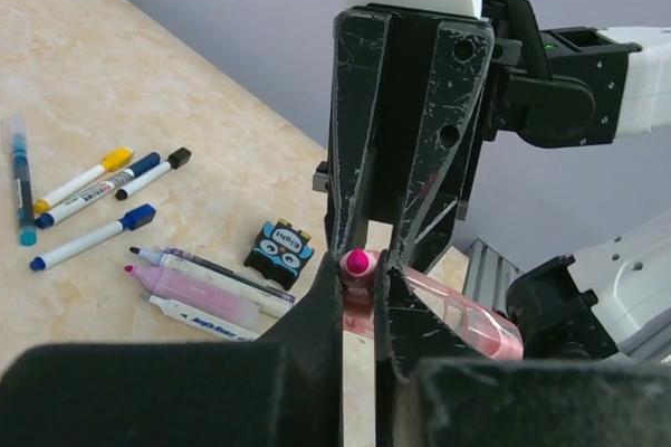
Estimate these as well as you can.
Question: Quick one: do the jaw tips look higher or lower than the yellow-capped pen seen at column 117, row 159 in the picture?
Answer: lower

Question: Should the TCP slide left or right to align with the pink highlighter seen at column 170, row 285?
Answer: left

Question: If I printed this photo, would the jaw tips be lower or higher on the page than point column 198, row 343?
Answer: higher

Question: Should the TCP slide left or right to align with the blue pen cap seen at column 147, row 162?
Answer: left

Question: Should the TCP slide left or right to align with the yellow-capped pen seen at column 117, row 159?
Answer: left

